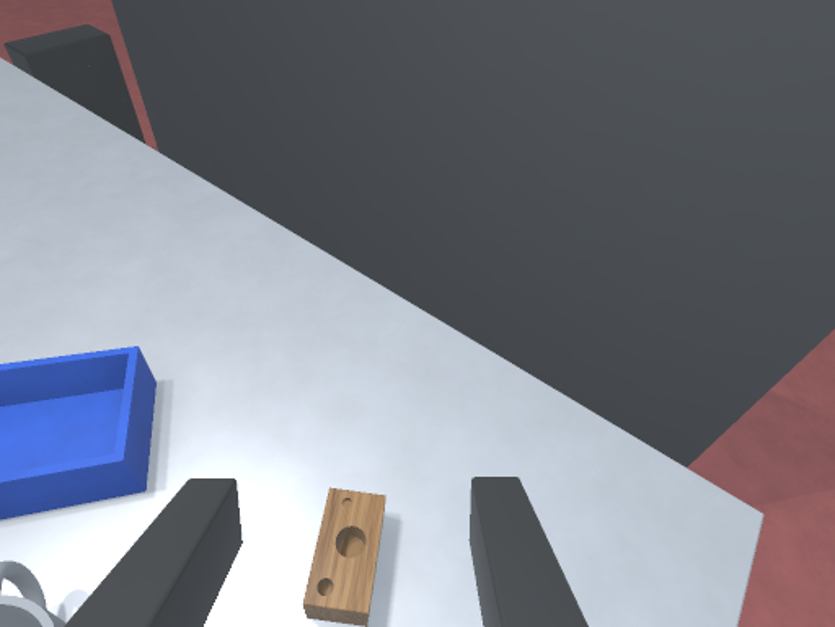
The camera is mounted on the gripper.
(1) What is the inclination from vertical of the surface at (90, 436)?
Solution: 90 deg
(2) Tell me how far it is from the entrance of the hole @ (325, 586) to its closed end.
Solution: 1.3 cm
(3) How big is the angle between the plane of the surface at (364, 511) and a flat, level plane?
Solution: 0 deg
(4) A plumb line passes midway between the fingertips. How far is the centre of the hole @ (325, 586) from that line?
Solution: 6.5 cm
